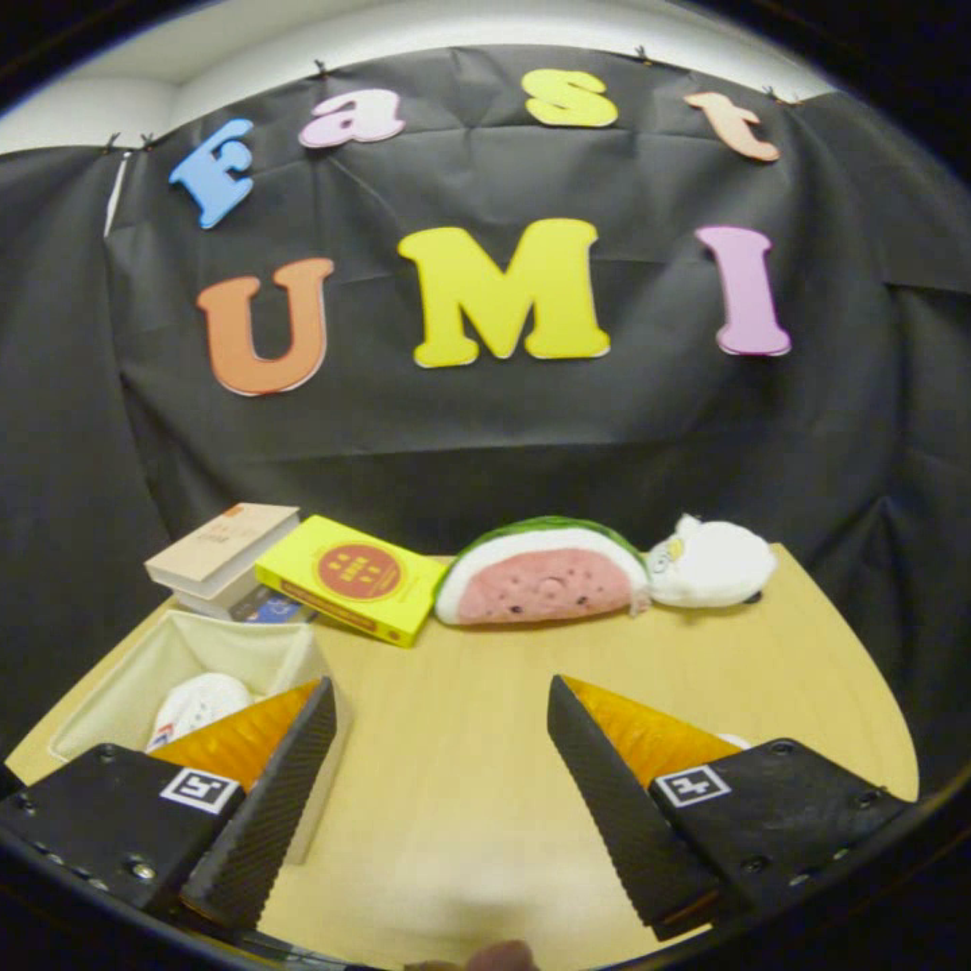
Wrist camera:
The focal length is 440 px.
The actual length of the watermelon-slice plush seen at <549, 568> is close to 275 millimetres.
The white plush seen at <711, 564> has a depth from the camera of 501 millimetres.
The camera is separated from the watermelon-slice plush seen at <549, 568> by 547 millimetres.
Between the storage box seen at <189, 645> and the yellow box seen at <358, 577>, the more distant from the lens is the yellow box.
